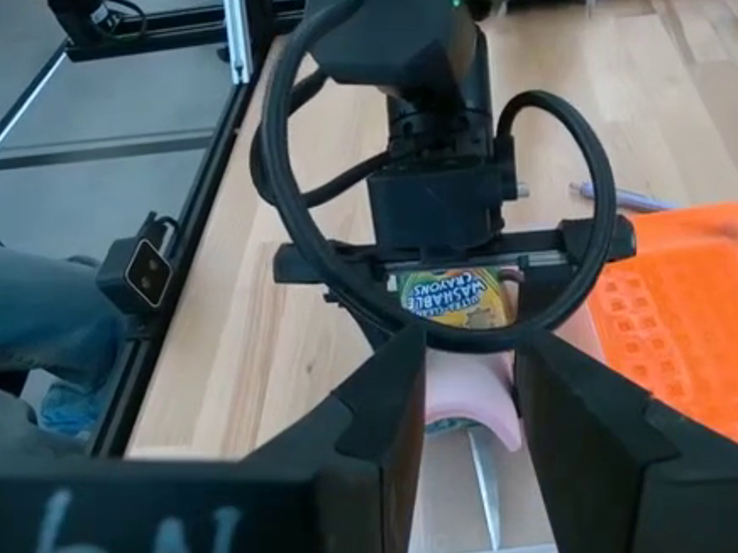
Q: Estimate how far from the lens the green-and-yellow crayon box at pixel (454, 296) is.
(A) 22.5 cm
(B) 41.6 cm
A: A
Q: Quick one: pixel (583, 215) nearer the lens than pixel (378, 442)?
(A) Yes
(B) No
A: B
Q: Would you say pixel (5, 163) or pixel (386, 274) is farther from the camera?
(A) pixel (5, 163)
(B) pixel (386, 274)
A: A
